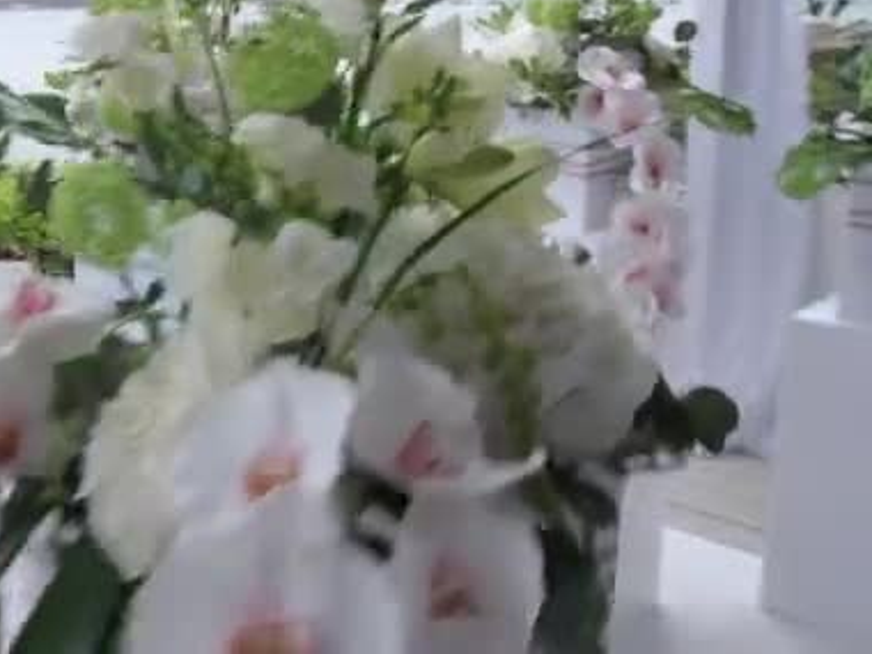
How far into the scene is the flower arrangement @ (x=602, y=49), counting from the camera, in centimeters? 249.4
